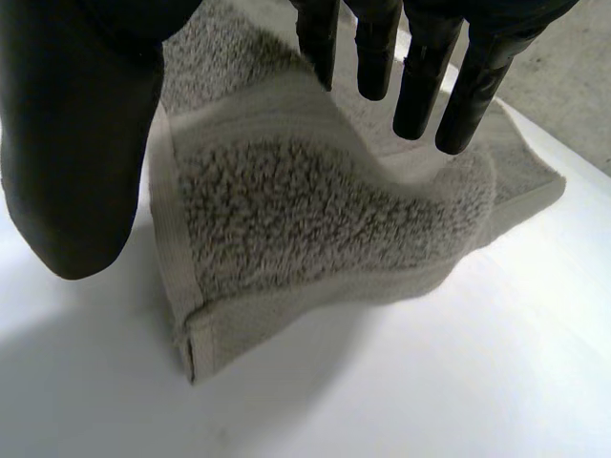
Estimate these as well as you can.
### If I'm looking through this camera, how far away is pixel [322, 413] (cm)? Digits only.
14.9

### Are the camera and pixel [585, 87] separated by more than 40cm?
yes

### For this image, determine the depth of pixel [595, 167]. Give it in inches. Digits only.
24.0

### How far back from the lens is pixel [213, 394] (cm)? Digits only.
14.5

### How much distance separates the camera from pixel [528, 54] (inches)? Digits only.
24.2

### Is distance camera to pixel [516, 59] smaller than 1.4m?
yes

